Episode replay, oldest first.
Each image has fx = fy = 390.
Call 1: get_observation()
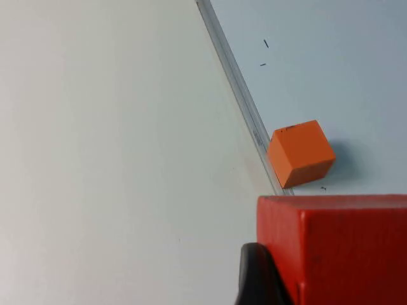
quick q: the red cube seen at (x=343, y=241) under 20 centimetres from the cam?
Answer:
yep
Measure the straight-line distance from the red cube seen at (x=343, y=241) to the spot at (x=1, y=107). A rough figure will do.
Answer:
49 centimetres
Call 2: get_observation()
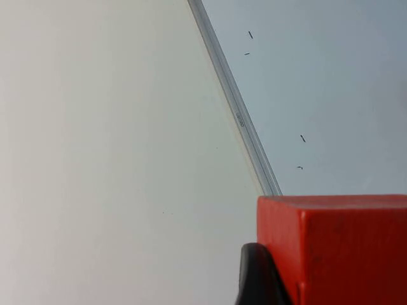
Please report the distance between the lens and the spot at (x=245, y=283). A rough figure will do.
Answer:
9 centimetres
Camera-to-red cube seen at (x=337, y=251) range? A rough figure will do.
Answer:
9 centimetres
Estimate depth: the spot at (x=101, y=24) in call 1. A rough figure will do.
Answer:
55 centimetres
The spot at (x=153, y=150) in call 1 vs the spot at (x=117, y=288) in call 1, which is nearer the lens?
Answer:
the spot at (x=117, y=288) in call 1
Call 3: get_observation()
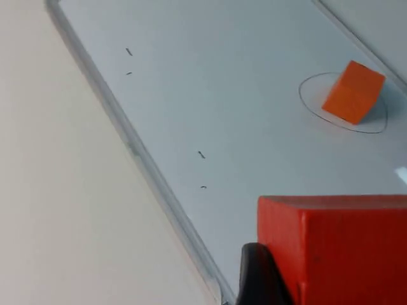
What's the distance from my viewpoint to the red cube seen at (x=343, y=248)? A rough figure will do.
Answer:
9 centimetres
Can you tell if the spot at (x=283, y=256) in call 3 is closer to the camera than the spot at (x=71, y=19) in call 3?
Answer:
yep
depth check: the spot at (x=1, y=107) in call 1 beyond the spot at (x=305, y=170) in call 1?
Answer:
yep
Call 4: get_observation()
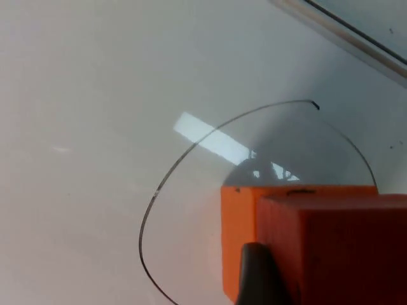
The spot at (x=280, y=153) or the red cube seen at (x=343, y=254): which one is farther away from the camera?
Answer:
the spot at (x=280, y=153)
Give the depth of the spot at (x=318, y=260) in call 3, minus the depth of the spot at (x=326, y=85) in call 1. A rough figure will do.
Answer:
-41 centimetres
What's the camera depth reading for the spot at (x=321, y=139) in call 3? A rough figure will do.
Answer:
49 centimetres
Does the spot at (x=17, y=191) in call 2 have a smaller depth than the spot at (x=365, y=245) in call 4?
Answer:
nope
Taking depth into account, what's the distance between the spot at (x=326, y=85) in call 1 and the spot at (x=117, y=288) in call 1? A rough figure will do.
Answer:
35 centimetres
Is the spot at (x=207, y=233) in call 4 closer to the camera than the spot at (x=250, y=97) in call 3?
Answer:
yep
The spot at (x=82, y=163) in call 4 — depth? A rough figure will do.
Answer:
18 centimetres
